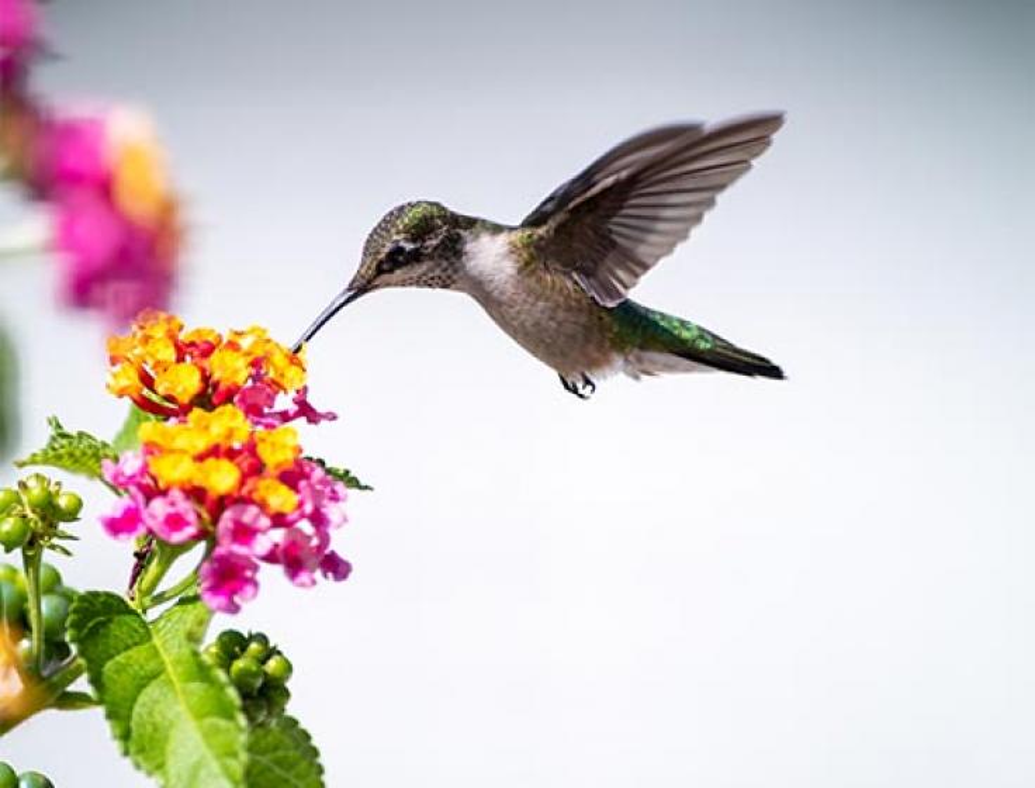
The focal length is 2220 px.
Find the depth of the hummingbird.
32.4 cm
